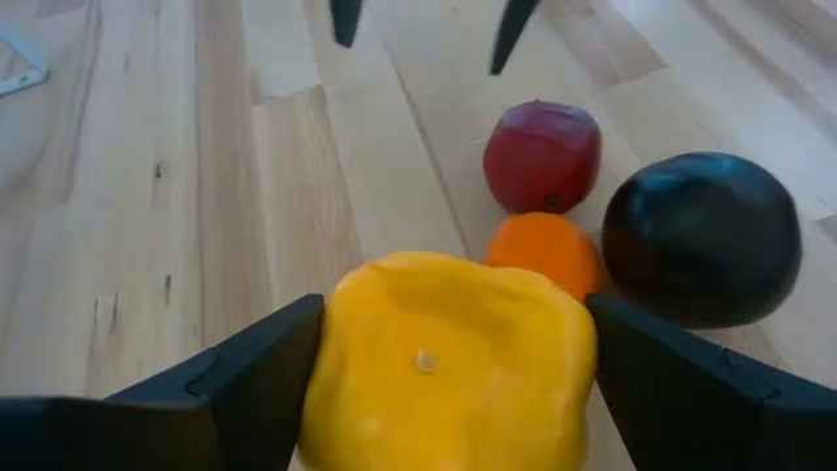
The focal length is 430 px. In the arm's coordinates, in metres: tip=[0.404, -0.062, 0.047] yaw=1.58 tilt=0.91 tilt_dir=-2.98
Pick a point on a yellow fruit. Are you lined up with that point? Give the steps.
Yellow fruit: at (451, 360)
Where the gripper would land if lowered vertically: (460, 313)
Offset right in the picture ~ -0.001 m
Offset up in the picture ~ -0.015 m
Picture right, in the arm's axes = (cos(yaw), sin(yaw)) = (cos(1.58), sin(1.58)) = (-0.009, 1.000)
Picture up, in the arm's axes = (-sin(yaw), cos(yaw)) = (-1.000, -0.009)
Move = offset right * picture right + offset up * picture up = -0.001 * (-0.009, 1.000) + (-0.015) * (-1.000, -0.009) = (0.015, -0.001) m
Goal = tip + move = (0.404, -0.062) + (0.015, -0.001) = (0.419, -0.063) m
Distance to move = sqrt(0.015**2 + (-0.001)**2) = 0.015 m
Lined up (within 0.02 m)? 0.015 < 0.02, so yes
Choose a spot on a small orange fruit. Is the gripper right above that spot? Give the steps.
Small orange fruit: at (543, 253)
Where the gripper would land if lowered vertically: (460, 313)
Offset right in the picture ~ 0.027 m
Offset up in the picture ~ 0.031 m
Picture right, in the arm's axes = (cos(yaw), sin(yaw)) = (cos(1.58), sin(1.58)) = (-0.009, 1.000)
Picture up, in the arm's axes = (-sin(yaw), cos(yaw)) = (-1.000, -0.009)
Move = offset right * picture right + offset up * picture up = 0.027 * (-0.009, 1.000) + 0.031 * (-1.000, -0.009) = (-0.031, 0.027) m
Goal = tip + move = (0.404, -0.062) + (-0.031, 0.027) = (0.373, -0.035) m
Distance to move = sqrt((-0.031)**2 + 0.027**2) = 0.041 m
Lined up (within 0.02 m)? 0.041 >= 0.02, so no
